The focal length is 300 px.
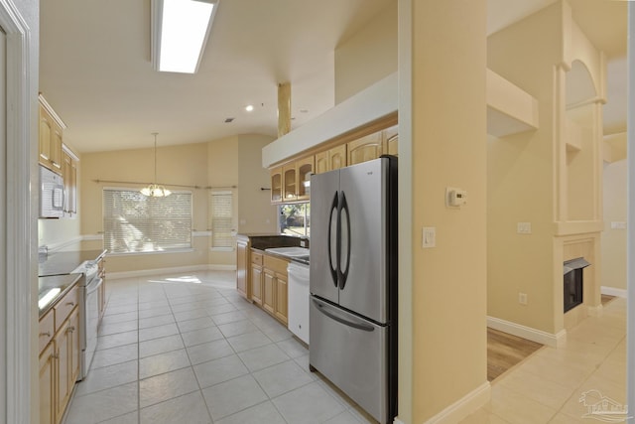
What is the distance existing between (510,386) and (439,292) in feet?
4.19

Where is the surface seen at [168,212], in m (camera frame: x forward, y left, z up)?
(7.02, 3.48, 0.00)

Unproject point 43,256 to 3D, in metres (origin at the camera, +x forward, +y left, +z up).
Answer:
(3.23, 2.94, -0.48)

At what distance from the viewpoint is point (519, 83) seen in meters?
3.40

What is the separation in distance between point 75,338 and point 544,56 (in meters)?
5.08

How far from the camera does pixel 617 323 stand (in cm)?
378

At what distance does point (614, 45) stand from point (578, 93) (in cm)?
69

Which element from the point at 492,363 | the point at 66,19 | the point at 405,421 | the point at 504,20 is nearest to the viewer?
the point at 405,421

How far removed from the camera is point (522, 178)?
335 cm

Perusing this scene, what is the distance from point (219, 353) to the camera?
9.75 ft

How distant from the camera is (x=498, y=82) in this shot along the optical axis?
2740 millimetres

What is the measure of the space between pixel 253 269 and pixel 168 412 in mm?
2464

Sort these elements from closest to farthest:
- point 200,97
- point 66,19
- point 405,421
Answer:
point 405,421 < point 66,19 < point 200,97

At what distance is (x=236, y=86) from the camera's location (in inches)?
156

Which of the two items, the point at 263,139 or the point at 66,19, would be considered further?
the point at 263,139

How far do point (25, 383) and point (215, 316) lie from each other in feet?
10.5

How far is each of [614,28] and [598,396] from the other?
398 cm

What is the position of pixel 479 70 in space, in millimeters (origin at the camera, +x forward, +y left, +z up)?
(2227, -1199, 1041)

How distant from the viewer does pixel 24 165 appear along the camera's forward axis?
0.99m

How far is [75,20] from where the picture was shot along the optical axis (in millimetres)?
2193

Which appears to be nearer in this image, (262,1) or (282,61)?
(262,1)

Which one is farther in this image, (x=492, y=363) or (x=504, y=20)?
(x=504, y=20)

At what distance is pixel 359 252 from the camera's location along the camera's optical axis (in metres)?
2.09
